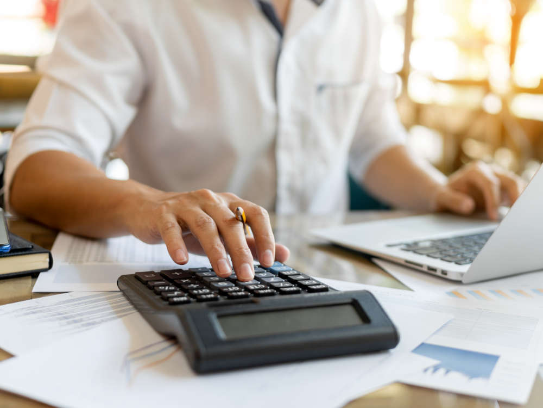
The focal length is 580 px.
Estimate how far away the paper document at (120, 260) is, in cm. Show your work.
Opposite edges: (46, 271), (209, 265)
Actual span ≈ 17.8 cm
Apparent span = sqrt((209 - 46)^2 + (271 - 265)^2) = 163 px
Distance = focal length * actual span / apparent span = 580 * 17.8 / 163 = 63.3 cm
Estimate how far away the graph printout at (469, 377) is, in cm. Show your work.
Opposite edges: (412, 353), (536, 373)
Actual span ≈ 8.2 cm
Apparent span = sqrt((536 - 412)^2 + (373 - 353)^2) = 126 px
Distance = focal length * actual span / apparent span = 580 * 8.2 / 126 = 37.7 cm
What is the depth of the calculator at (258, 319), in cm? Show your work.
Opposite edges: (117, 280), (399, 338)
Actual span ≈ 19.3 cm
Apparent span = sqrt((399 - 117)^2 + (338 - 280)^2) = 288 px
Distance = focal length * actual span / apparent span = 580 * 19.3 / 288 = 38.9 cm
